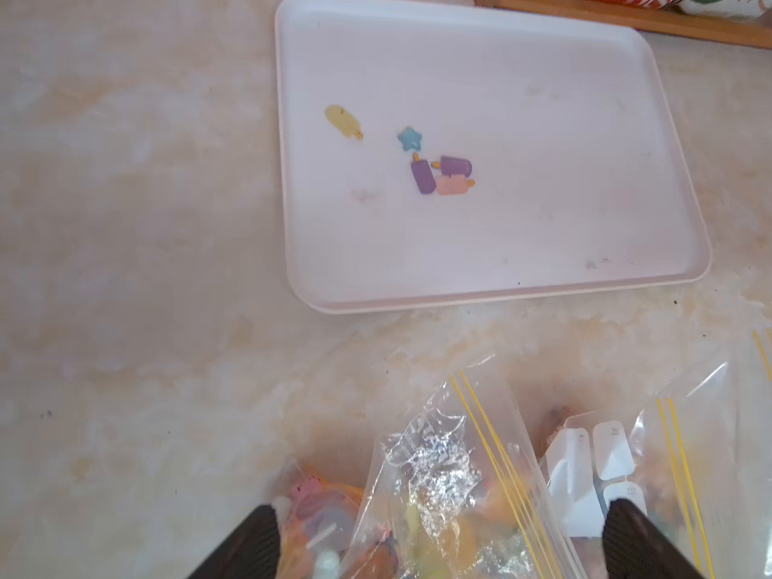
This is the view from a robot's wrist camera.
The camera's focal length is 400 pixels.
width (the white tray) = 268 millimeters
